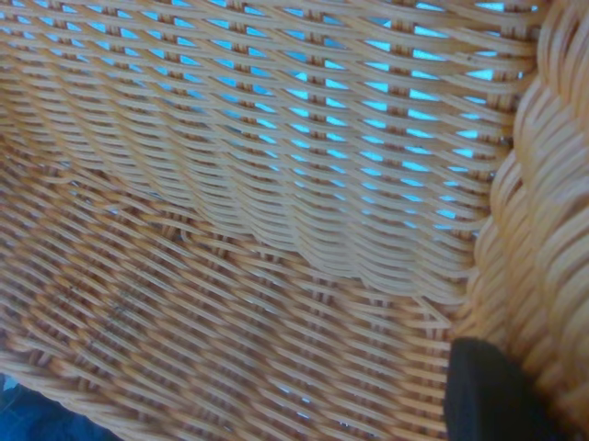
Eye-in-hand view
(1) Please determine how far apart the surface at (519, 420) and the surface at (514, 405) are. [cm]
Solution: 0.4 centimetres
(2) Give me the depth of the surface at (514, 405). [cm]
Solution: 9.4 centimetres
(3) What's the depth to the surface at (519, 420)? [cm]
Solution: 9.0 centimetres
